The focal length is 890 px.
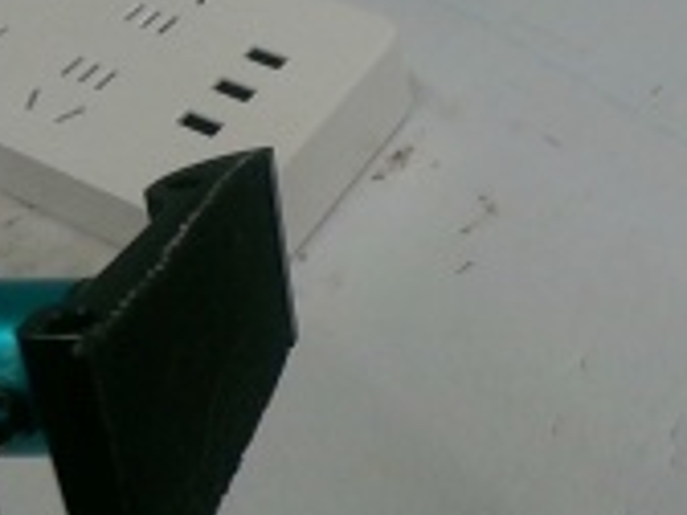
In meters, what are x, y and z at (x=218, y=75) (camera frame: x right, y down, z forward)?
(-0.032, -0.050, 0.256)

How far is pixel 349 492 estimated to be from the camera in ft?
0.688

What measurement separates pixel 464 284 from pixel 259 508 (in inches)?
2.96

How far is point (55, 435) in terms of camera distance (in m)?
0.080

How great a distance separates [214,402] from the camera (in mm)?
96

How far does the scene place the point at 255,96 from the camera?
249mm

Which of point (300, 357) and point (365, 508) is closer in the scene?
point (365, 508)

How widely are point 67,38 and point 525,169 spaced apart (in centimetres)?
13.6

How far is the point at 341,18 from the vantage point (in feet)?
0.858

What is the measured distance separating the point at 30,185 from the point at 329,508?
12.4cm

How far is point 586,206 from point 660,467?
0.261 feet

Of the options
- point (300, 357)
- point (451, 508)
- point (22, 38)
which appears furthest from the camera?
point (22, 38)

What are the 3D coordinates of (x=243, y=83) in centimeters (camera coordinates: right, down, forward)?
(-2.5, -4.7, 25.2)

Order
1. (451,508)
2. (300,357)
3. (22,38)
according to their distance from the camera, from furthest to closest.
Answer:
1. (22,38)
2. (300,357)
3. (451,508)

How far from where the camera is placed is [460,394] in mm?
218

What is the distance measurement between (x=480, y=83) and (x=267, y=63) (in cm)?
6.7

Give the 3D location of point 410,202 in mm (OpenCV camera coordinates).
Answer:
(20, -16, 256)

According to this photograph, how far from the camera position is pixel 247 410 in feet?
0.338

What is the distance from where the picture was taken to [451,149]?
10.44 inches

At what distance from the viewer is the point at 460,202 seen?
0.830ft

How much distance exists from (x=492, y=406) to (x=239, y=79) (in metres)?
0.113

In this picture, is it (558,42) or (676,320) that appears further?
(558,42)
